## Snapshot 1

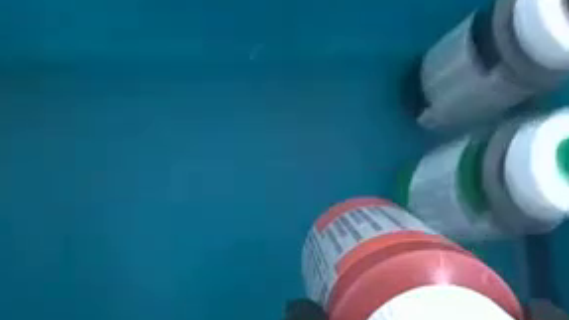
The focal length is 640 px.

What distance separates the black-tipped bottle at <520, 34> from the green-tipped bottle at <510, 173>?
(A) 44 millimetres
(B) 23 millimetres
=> A
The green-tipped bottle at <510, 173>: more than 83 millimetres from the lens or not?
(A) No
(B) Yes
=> B
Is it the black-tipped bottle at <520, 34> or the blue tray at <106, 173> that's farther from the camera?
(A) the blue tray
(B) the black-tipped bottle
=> A
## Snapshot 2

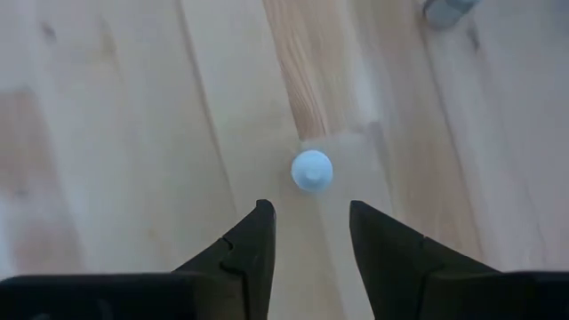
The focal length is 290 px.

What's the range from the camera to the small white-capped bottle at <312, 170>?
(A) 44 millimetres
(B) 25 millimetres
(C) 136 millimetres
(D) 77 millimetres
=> C
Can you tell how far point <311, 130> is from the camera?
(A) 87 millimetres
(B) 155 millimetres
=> B
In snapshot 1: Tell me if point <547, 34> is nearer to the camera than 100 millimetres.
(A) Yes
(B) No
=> B
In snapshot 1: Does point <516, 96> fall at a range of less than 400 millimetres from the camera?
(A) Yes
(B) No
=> A
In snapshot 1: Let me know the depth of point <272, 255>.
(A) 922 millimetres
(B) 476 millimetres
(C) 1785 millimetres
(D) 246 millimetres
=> D
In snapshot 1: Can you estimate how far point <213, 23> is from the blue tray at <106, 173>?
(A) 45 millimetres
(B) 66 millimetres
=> B
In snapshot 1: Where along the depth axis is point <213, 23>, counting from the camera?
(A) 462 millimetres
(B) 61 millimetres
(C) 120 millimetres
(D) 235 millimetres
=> D
